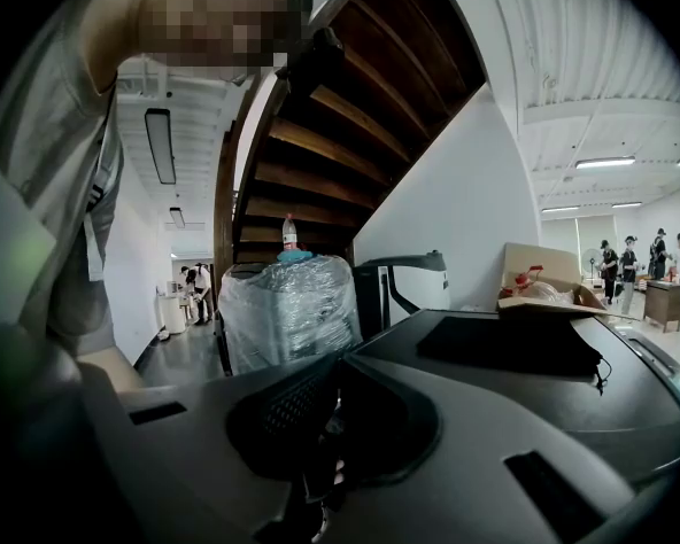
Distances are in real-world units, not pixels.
The distance separating the point at column 311, row 207 and the point at column 333, row 155 is roughly 1.7 feet.
The depth of the point at column 257, row 259 minus the depth of the point at column 389, row 355 comes out to 4.2 feet.
Looking at the point at column 425, row 272 and the point at column 464, row 296, what sits nearer the lens is the point at column 425, row 272.
